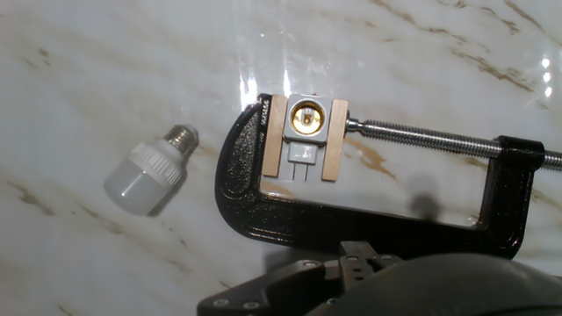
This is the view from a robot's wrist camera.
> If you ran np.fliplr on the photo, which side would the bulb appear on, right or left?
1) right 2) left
1
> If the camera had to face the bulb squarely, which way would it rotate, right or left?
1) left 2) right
1
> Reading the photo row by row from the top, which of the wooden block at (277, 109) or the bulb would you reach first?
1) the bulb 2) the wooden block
2
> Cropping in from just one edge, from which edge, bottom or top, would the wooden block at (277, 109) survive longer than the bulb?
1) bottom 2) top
1
